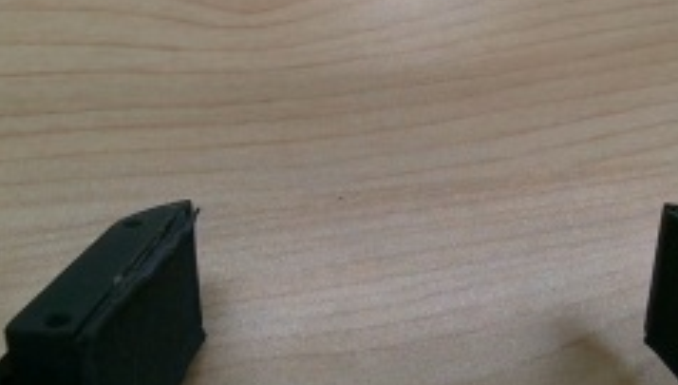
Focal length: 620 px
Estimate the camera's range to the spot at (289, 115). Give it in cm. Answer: 12.7 centimetres
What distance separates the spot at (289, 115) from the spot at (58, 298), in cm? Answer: 6.8 centimetres
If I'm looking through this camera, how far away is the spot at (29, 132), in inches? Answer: 4.8 inches
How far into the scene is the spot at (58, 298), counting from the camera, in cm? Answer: 6.8 centimetres
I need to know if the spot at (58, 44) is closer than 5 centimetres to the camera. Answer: no
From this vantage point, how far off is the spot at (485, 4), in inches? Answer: 5.7 inches
